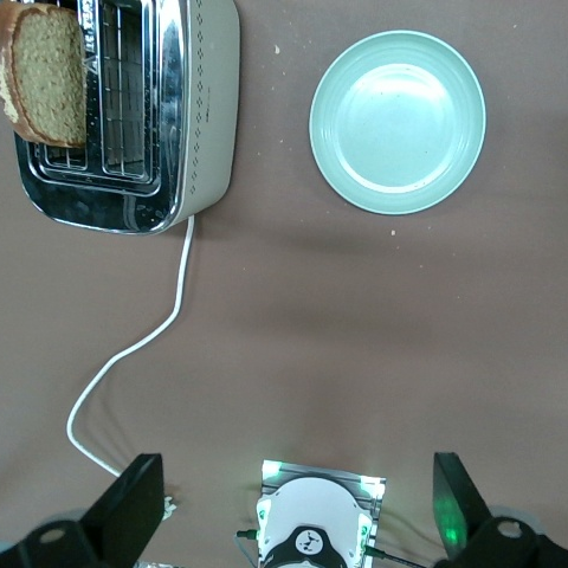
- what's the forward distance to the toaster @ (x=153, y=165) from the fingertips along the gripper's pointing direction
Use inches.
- 9.7in.
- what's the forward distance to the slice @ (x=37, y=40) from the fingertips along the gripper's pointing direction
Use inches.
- 8.0in.
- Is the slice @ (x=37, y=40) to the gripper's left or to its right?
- Left.
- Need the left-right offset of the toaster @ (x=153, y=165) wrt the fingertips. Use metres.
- Left by 0.143m.
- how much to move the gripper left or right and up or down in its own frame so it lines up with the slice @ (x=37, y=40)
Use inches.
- Left by 8.4in and up by 9.2in.
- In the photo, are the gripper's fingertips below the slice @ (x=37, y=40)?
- Yes.
